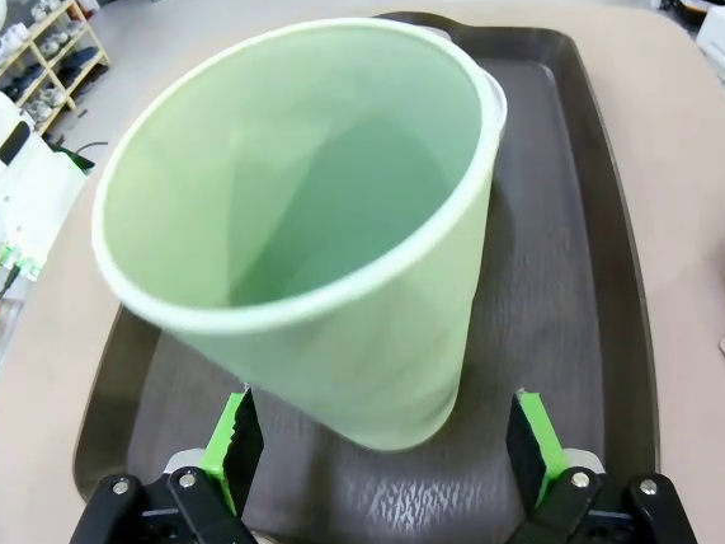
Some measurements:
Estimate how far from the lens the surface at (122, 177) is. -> around 9.1 cm
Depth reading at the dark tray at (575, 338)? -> around 20.6 cm
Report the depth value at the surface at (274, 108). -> around 11.5 cm
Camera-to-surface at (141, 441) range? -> around 22.8 cm
